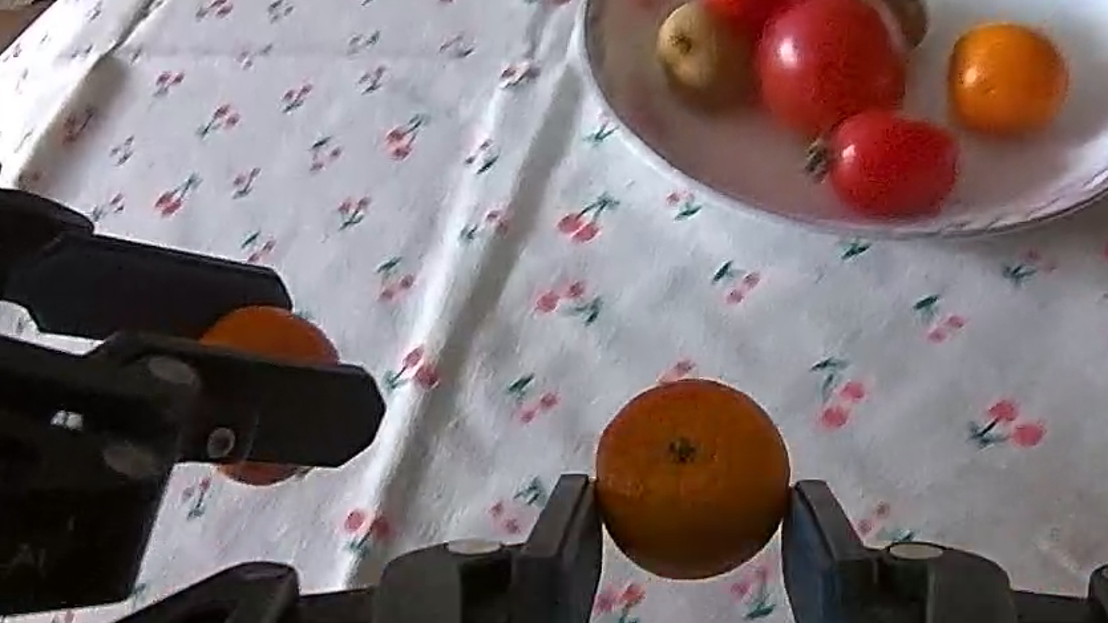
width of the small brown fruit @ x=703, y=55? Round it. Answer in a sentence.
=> The estimated width of the small brown fruit @ x=703, y=55 is 3cm.
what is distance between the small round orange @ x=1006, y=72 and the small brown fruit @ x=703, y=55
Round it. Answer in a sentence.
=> Measured in 3D, the distance from the small round orange @ x=1006, y=72 to the small brown fruit @ x=703, y=55 is 8cm.
